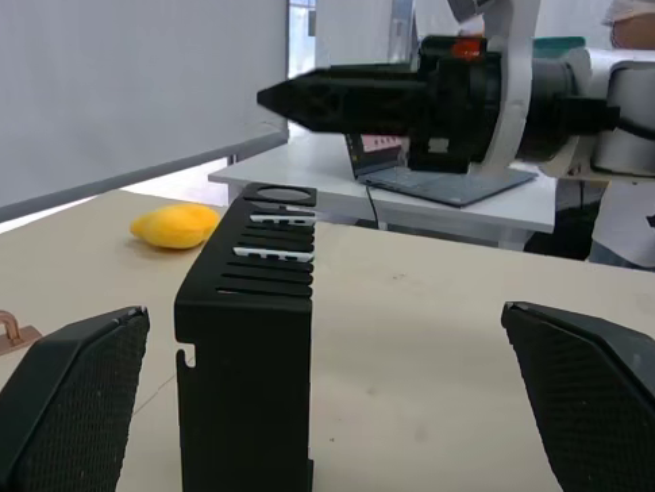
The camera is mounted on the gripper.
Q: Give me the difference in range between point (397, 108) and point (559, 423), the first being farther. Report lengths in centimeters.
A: ~15.8cm
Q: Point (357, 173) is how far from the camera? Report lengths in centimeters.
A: ~105.6cm
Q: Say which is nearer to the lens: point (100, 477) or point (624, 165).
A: Point (100, 477)
